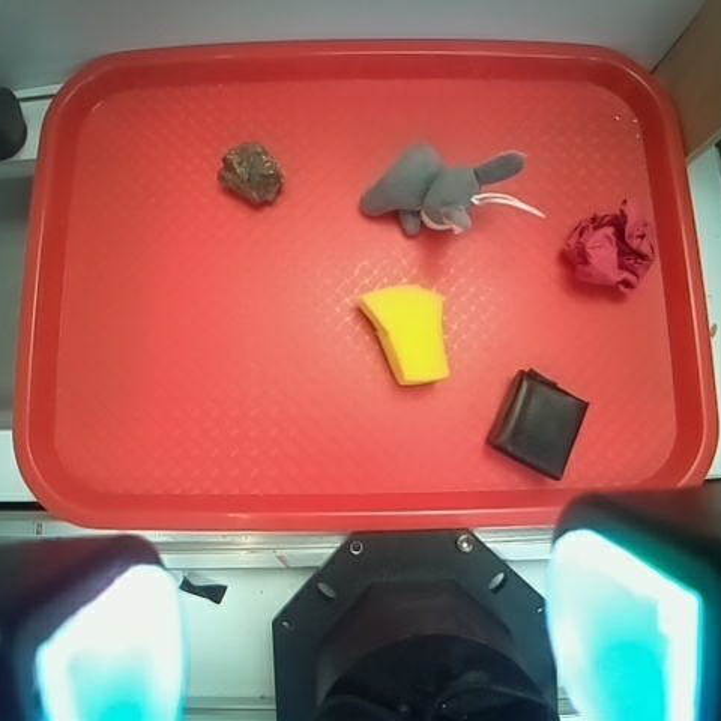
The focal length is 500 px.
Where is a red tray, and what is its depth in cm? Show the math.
Pixel: (214, 436)
Endpoints: (24, 286), (700, 286)
Apparent span = 700 - 24 = 676 px
True span ≈ 39.2 cm
Depth = focal length × true span / apparent span = 500 × 39.2 / 676 = 29.0 cm
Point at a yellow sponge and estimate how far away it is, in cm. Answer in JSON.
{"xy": [410, 332], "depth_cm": 26.0}
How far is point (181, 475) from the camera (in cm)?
28.1
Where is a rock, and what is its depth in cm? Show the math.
Pixel: (250, 173)
Endpoints: (228, 151), (276, 199)
Apparent span = √((276 - 228)² + (199 - 151)²) = 68 px
True span ≈ 3.7 cm
Depth = focal length × true span / apparent span = 500 × 3.7 / 68 = 27.2 cm
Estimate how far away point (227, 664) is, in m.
0.277
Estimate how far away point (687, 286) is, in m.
0.281
